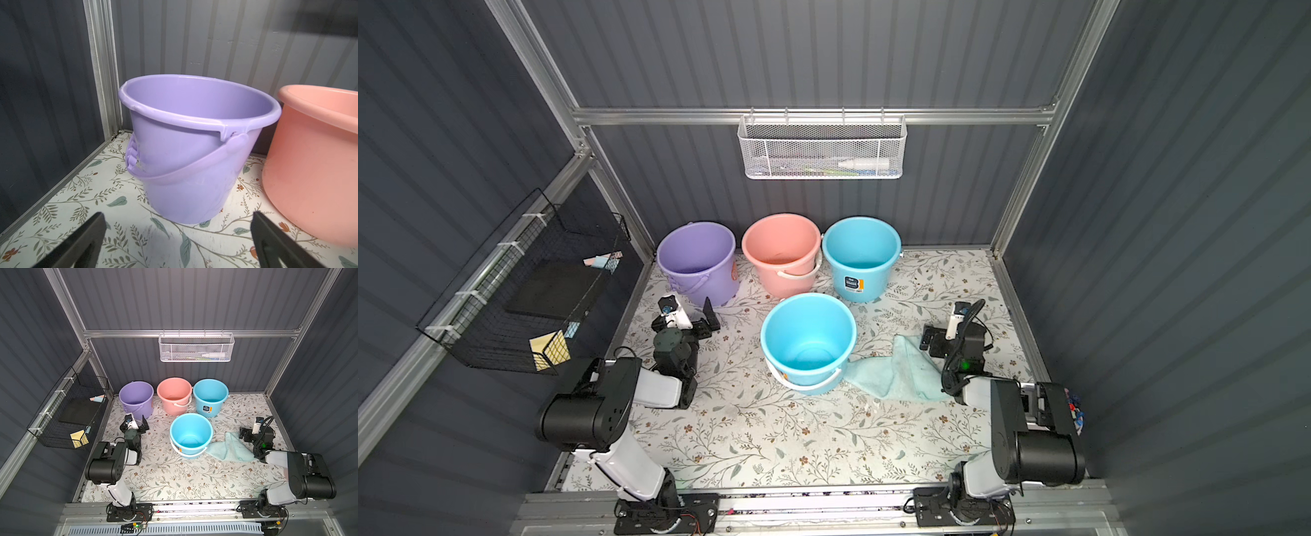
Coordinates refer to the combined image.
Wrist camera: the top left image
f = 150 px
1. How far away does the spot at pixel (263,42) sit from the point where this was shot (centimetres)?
about 33 cm
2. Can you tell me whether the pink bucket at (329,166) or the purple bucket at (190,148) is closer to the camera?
the purple bucket
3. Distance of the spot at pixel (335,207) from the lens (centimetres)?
about 19 cm
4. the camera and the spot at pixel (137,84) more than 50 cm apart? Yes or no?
no
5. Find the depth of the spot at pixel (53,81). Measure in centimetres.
about 29 cm
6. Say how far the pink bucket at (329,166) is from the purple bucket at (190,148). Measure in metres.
about 0.17 m
